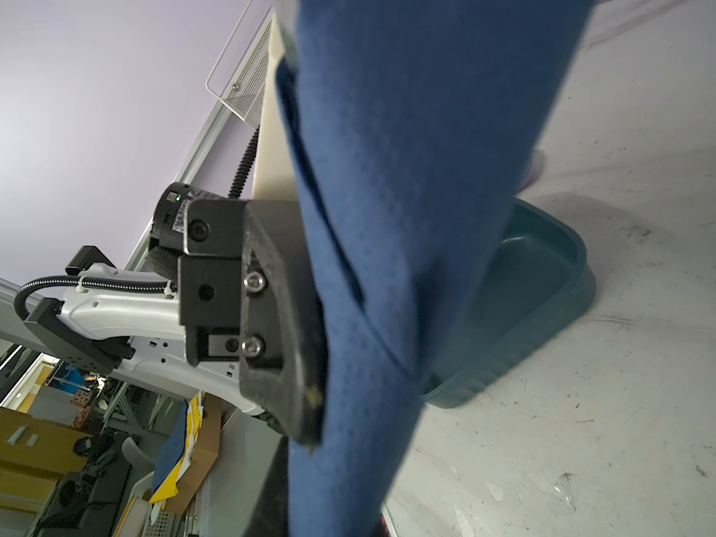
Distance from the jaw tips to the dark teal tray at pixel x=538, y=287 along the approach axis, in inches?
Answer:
10 inches
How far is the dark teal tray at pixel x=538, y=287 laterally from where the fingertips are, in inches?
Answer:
10 inches to the right
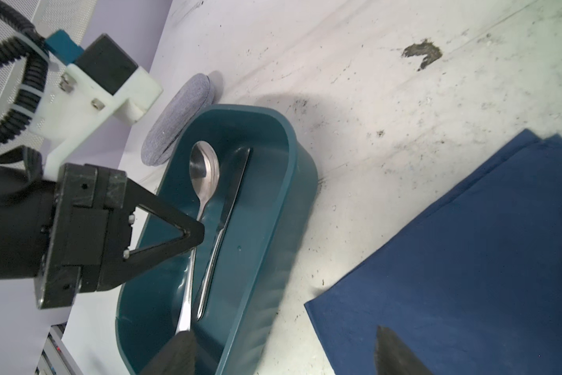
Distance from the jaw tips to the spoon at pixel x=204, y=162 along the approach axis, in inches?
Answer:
6 inches
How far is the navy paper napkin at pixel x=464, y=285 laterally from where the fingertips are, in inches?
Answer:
5 inches to the right
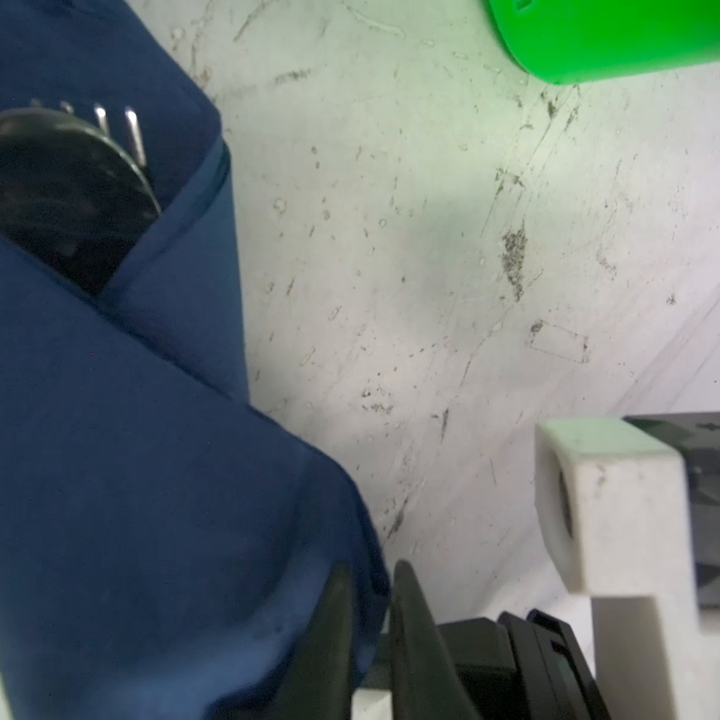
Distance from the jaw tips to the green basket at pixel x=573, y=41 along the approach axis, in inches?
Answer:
4 inches
